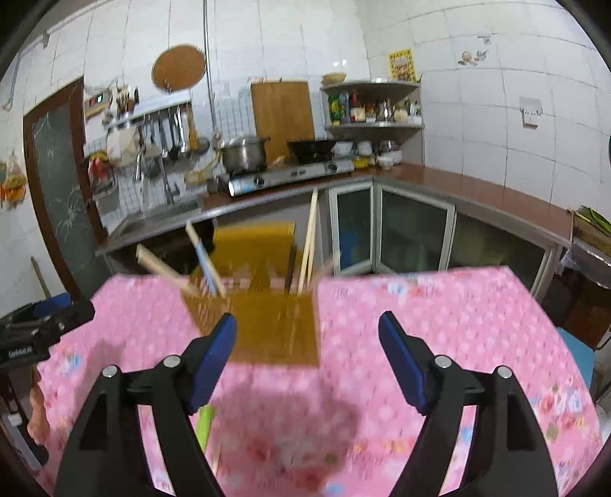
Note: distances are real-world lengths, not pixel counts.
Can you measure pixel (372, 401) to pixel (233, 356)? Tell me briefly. Close to 18.8 centimetres.
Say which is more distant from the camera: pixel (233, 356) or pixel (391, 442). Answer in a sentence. That's pixel (233, 356).
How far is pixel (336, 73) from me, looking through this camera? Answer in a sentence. It's 134.2 centimetres away.
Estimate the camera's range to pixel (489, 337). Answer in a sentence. The camera is 26.4 centimetres from pixel (489, 337).
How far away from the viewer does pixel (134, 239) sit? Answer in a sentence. The depth is 83.9 centimetres.
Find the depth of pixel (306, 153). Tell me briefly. 129.8 centimetres or so.
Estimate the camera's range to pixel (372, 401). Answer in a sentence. I'd say 22.6 centimetres.
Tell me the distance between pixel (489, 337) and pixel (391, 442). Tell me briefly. About 22.3 centimetres.
